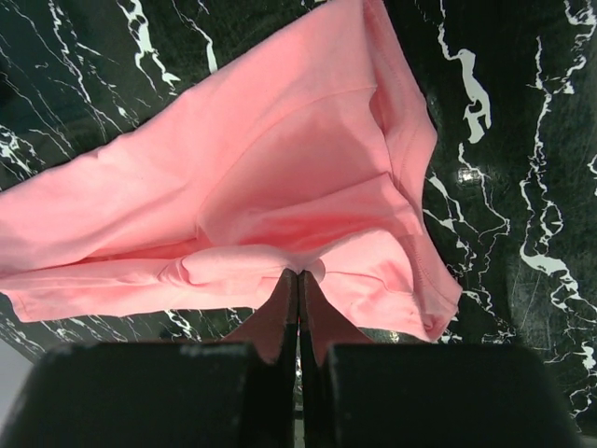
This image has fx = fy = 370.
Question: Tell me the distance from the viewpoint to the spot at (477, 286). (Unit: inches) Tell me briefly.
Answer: I'd say 10.8 inches.

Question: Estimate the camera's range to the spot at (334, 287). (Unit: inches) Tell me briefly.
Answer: 11.7 inches, roughly.

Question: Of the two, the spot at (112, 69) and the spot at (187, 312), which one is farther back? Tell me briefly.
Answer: The spot at (187, 312), I'd say.

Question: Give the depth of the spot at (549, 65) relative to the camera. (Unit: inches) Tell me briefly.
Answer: Estimated at 6.9 inches.

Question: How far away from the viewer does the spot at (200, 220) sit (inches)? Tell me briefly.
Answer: The depth is 12.0 inches.

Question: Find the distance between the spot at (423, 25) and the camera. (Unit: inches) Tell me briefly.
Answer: It's 7.2 inches away.

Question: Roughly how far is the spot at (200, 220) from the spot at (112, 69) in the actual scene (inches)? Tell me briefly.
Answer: roughly 5.0 inches

